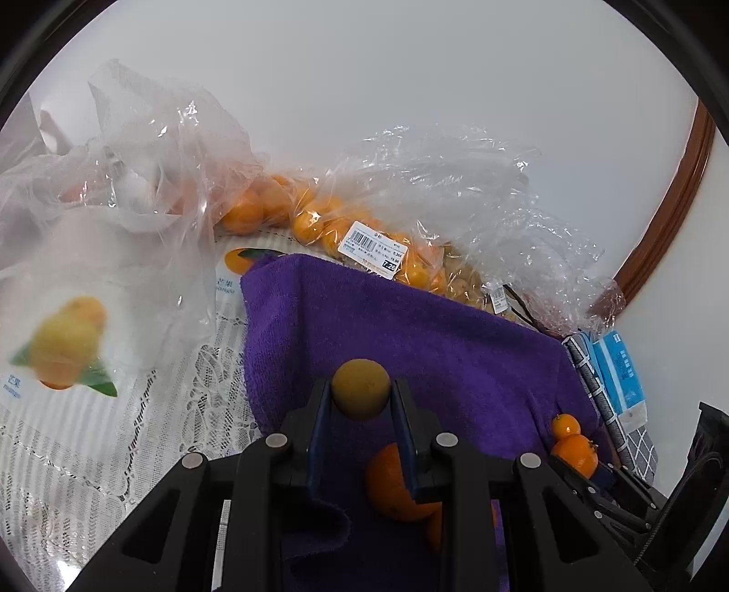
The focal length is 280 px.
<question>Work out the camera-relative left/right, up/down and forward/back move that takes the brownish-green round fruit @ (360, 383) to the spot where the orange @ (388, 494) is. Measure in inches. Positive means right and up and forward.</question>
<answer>[0.5, -1.9, -0.4]</answer>
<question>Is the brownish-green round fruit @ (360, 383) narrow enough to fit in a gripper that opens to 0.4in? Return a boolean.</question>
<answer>False</answer>
